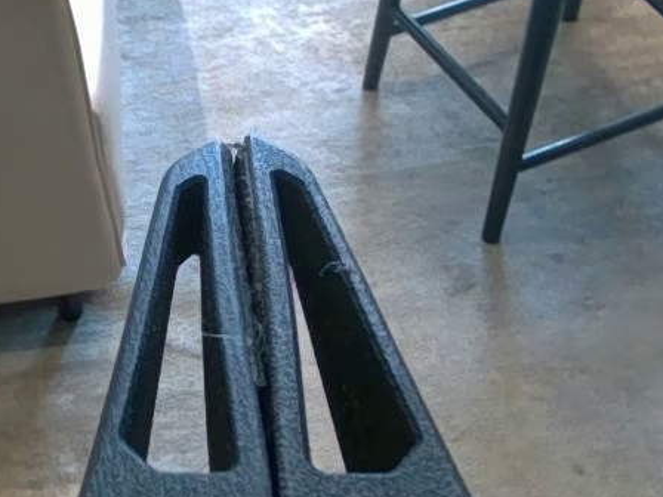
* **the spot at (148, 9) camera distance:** 6 feet
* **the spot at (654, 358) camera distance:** 4 feet
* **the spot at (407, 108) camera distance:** 5 feet
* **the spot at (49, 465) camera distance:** 4 feet
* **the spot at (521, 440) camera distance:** 4 feet
